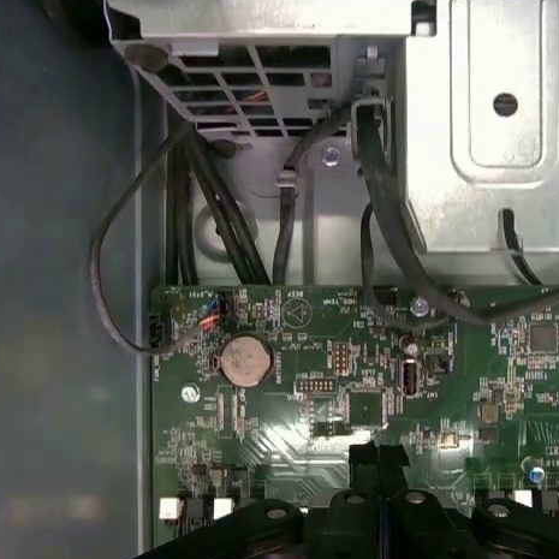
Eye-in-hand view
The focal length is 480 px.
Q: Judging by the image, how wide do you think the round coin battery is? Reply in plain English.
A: Close to 2.2 centimeters.
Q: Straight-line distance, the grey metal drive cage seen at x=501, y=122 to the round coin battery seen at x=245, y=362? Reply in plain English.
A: Straight line: 13.1 centimeters.
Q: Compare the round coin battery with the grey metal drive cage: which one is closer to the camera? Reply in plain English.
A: The grey metal drive cage sits closer.
